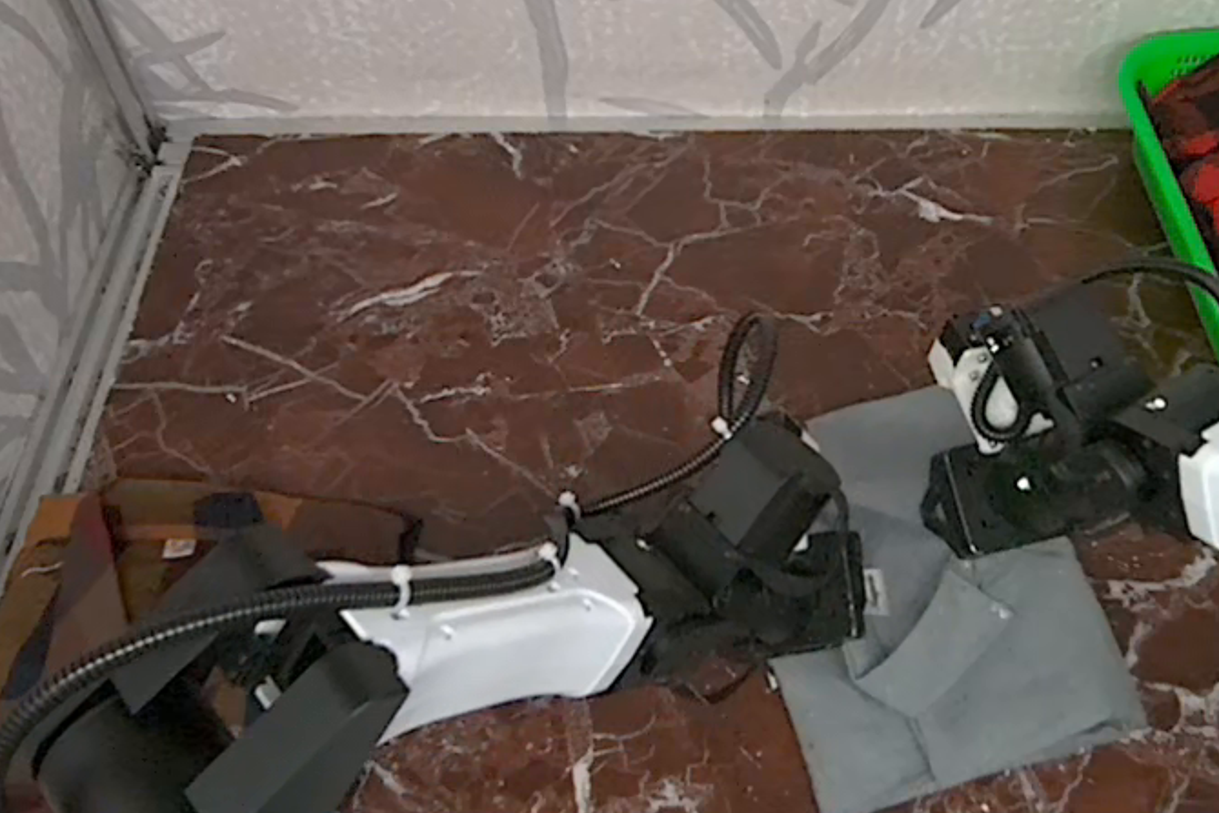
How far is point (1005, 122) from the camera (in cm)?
127.8
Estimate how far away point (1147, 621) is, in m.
0.945
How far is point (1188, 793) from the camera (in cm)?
86.8
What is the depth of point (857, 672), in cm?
85.8
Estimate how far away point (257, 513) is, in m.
0.947
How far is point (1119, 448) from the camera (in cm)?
66.2
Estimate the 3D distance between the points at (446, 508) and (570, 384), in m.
0.140
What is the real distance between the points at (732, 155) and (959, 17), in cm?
24.0
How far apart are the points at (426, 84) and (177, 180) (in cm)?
24.2
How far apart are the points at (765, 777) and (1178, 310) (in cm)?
51.4
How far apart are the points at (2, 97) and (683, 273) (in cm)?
56.8
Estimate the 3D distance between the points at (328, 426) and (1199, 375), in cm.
66.6
